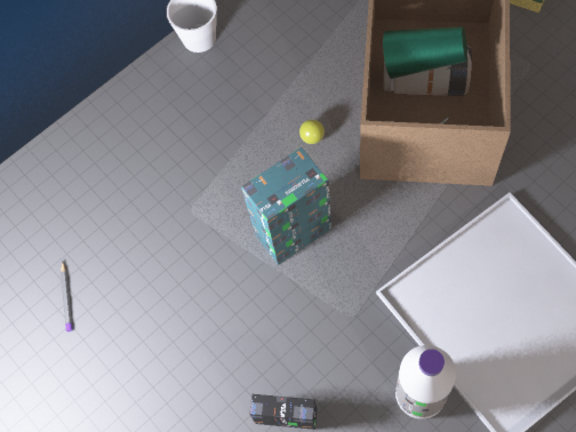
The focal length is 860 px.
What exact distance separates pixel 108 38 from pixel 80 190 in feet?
3.445

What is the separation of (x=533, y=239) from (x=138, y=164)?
2.015ft

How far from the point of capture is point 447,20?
1.417 meters

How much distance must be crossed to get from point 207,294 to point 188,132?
0.903ft

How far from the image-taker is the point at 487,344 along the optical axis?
3.956ft

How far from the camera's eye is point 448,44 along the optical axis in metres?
1.220

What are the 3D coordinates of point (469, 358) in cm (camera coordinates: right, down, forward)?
(25.3, 19.9, 120.0)

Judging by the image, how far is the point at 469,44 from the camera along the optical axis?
55.16 inches

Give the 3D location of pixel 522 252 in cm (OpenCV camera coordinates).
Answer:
(34.3, 5.3, 125.5)

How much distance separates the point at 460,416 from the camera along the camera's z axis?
46.16 inches

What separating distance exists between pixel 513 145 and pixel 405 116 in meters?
0.174

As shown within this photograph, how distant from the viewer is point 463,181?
1297 millimetres

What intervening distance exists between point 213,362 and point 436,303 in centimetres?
33.0

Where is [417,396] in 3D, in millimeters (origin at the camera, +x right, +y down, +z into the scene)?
(159, 221, 1056)

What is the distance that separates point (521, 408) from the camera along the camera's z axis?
1.168 meters

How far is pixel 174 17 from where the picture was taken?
1404mm

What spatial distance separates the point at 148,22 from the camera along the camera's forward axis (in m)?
2.308
